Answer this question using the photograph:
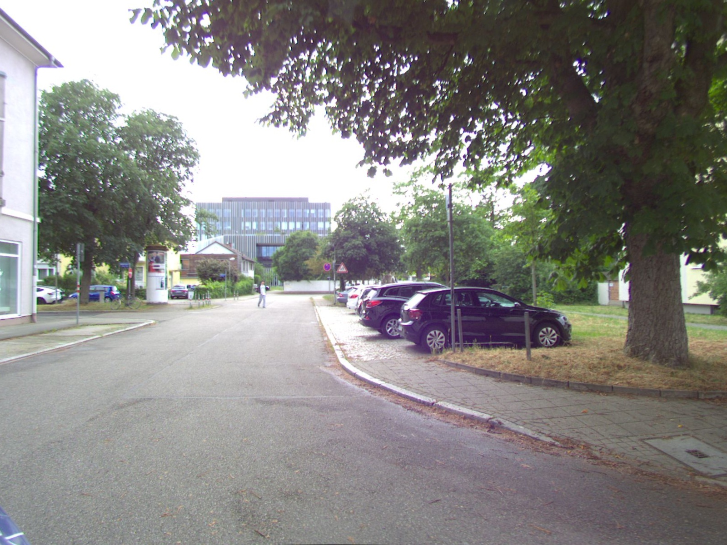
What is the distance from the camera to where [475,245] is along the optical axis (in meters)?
25.3

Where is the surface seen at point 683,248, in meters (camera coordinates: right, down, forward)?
(3.82, -0.28, 5.67)

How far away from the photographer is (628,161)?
591 cm

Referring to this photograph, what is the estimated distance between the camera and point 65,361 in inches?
354

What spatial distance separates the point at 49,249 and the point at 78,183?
17.2 ft

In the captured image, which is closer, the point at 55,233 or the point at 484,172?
the point at 484,172

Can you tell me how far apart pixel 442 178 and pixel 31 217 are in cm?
1590

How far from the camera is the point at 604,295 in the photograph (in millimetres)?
30543

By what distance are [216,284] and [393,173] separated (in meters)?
44.8

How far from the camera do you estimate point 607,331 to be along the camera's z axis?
12.6 metres

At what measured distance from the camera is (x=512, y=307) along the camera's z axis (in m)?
10.5

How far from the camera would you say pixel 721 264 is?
596 centimetres

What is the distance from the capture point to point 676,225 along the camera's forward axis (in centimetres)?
559

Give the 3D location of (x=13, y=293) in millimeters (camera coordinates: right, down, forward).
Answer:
(-12747, 734, 15781)

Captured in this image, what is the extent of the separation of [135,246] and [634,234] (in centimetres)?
2930

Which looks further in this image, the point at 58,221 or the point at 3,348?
the point at 58,221

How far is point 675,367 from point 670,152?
9.51ft

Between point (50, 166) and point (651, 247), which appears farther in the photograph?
point (50, 166)

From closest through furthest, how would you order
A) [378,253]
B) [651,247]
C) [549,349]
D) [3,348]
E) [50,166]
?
[651,247] < [549,349] < [3,348] < [50,166] < [378,253]

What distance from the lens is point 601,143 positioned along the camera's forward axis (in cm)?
565

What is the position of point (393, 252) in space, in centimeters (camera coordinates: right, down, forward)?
(242, -162, 3739)

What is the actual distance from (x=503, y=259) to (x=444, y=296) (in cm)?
2463

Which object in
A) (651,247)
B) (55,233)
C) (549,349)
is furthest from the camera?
(55,233)
